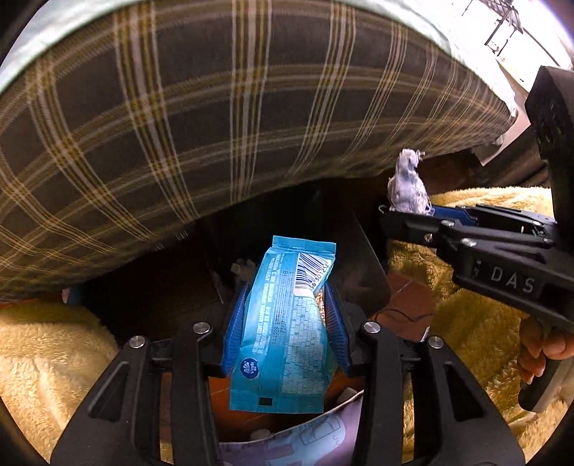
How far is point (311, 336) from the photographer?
0.08 metres

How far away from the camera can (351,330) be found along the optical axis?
7.3cm

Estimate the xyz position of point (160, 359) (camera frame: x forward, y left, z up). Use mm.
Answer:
(58, 44, -44)

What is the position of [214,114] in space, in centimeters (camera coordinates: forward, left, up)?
(7.1, 2.7, 4.4)

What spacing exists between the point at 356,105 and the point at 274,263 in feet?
0.30

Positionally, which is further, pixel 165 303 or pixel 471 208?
pixel 165 303

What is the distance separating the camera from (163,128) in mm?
65

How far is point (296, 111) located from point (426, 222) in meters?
0.08

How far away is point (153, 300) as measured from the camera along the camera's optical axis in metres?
0.33

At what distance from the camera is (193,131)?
74mm

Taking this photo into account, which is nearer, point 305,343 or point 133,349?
point 133,349

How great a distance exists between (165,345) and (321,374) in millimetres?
61

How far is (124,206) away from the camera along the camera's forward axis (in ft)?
0.29

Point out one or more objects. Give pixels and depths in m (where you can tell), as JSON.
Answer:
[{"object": "dark box-like wall", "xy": [362, 258]}, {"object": "scrap", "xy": [407, 186], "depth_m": 0.111}, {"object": "light-blue snack wrapper", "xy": [287, 323], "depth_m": 0.086}]

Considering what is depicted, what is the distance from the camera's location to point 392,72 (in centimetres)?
8.2

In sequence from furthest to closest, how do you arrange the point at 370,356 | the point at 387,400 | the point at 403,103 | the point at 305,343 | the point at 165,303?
the point at 165,303, the point at 403,103, the point at 305,343, the point at 370,356, the point at 387,400

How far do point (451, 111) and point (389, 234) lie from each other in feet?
0.47

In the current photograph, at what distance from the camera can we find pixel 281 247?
0.12m
